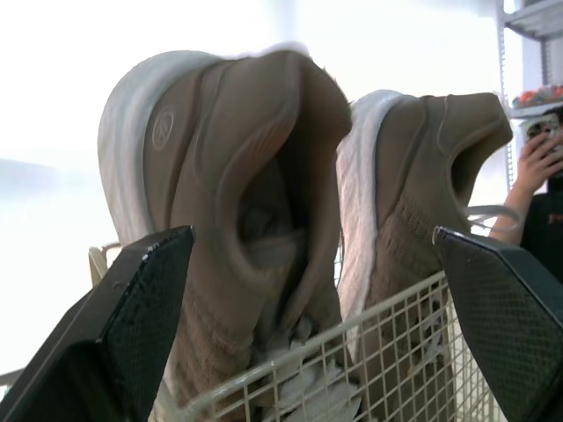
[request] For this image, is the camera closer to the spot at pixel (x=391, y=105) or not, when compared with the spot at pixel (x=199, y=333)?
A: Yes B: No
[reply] B
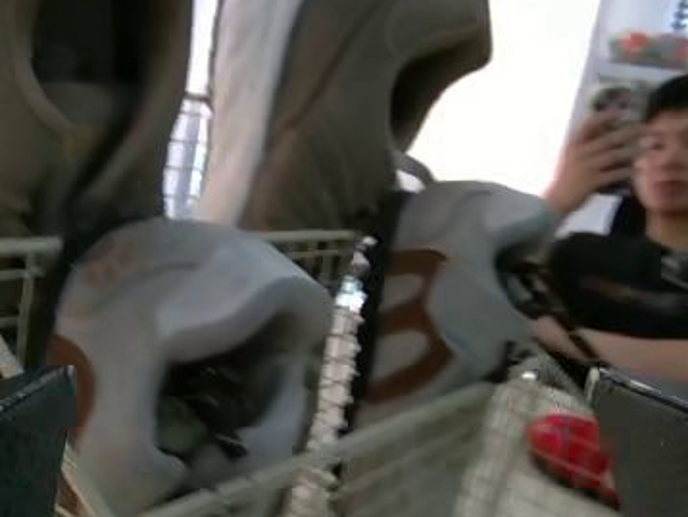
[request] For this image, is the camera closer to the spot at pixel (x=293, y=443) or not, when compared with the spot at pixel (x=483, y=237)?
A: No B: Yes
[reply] B
